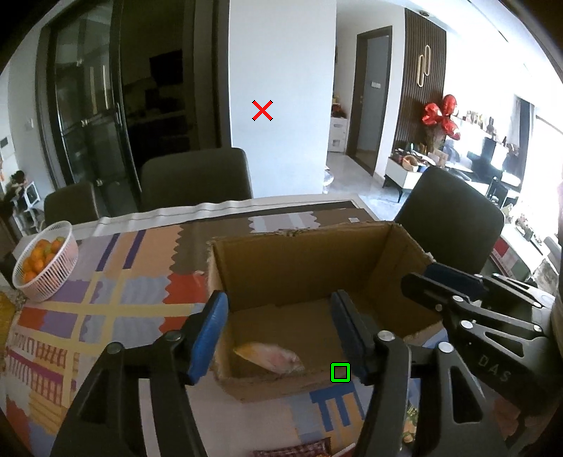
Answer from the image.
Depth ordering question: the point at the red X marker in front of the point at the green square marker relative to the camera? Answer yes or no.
no

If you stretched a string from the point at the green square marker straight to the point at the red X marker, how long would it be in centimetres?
124.6 cm

